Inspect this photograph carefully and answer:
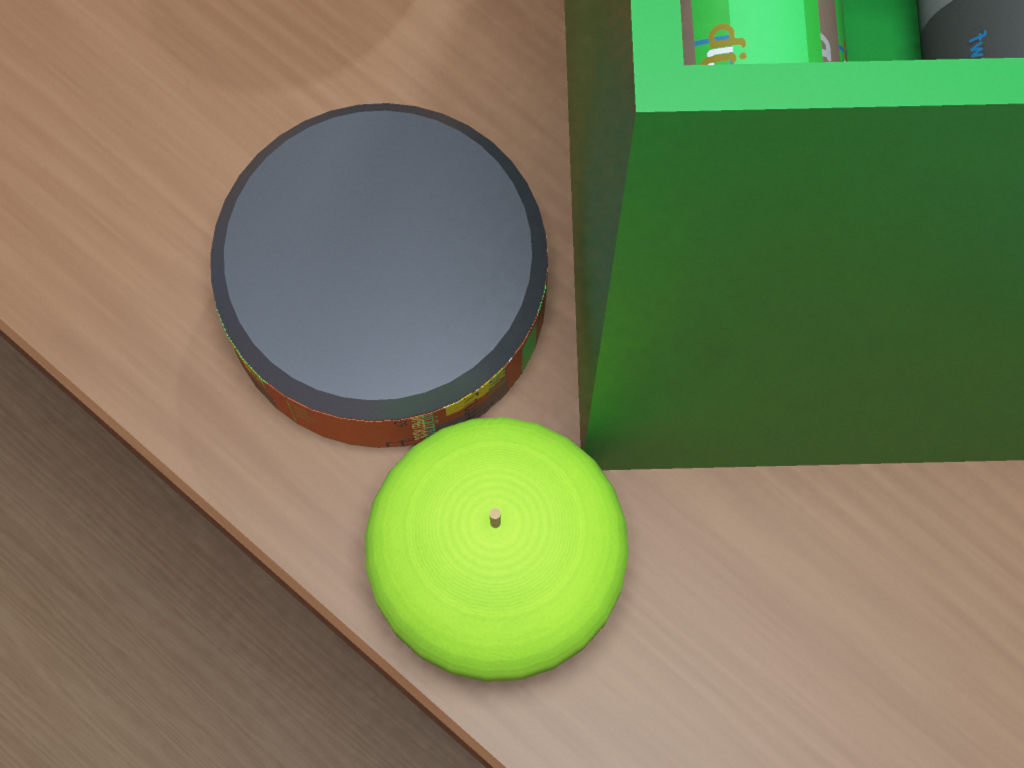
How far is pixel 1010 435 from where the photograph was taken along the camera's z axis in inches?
17.78

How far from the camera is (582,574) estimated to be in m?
0.417

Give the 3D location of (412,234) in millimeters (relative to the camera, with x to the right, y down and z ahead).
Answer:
(-25, -37, 457)

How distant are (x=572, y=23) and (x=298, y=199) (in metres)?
0.083

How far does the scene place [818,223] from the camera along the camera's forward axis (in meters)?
0.310

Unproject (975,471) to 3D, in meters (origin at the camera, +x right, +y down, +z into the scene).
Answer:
(0.121, 0.023, 0.476)

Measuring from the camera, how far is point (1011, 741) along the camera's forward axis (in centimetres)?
45.7

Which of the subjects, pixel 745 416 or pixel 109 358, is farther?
pixel 109 358

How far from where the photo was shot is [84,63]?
50.9cm

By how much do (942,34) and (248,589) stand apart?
0.700 meters

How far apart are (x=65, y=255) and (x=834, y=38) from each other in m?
0.211

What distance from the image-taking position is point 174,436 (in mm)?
479

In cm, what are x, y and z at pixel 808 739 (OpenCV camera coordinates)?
(7.4, 8.9, 45.7)

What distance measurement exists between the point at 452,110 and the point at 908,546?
6.71 inches

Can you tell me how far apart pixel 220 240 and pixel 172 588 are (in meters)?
0.649

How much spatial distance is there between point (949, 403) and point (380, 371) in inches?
5.35

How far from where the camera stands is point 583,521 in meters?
0.418

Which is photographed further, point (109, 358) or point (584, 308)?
point (109, 358)

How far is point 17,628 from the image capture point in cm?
106.9

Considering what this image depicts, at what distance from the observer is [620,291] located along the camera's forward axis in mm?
341
